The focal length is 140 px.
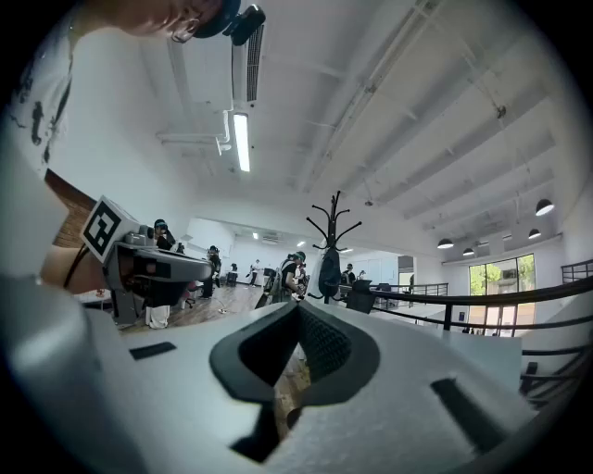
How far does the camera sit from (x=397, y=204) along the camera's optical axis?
397.3cm

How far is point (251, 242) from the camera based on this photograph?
5.339m

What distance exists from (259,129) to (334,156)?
64.08 inches

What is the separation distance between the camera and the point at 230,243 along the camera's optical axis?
17.827 ft

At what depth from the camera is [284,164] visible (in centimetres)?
309.9

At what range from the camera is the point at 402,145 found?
2.077 metres

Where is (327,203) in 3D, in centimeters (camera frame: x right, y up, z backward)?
(90.6, 95.7, -411.7)

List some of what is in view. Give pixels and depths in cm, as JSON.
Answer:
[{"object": "backpack", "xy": [329, 273], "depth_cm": 78.9}]

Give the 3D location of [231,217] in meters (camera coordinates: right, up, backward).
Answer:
(-1.792, 0.479, -3.555)

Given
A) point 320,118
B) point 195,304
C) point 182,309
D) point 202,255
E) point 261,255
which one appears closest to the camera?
point 320,118

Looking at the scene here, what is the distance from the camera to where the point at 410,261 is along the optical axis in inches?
192.08

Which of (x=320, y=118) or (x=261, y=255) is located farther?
(x=261, y=255)

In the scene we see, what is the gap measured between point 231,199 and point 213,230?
1623mm

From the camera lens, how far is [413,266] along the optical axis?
472.5 cm

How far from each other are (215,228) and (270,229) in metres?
2.275

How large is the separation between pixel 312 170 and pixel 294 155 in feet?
1.940

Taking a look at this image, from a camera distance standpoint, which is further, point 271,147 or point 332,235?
point 271,147

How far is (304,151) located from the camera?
2676mm
